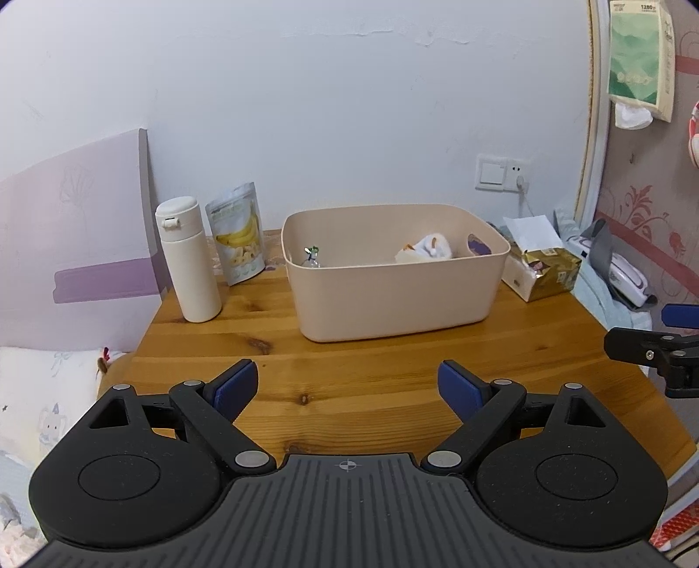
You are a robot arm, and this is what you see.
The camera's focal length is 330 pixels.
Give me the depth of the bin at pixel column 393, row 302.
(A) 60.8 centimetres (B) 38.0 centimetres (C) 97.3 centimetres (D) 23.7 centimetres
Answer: (B) 38.0 centimetres
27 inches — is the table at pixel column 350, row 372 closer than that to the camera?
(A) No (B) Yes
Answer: (B) Yes
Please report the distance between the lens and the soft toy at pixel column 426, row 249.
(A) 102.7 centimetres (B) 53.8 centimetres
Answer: (B) 53.8 centimetres
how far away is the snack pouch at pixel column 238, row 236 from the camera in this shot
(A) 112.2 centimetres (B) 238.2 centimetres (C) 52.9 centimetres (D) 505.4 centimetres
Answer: (C) 52.9 centimetres
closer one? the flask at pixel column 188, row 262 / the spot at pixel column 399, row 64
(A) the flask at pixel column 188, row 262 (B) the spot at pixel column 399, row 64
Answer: (A) the flask at pixel column 188, row 262
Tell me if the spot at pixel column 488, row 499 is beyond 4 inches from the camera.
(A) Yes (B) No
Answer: (B) No
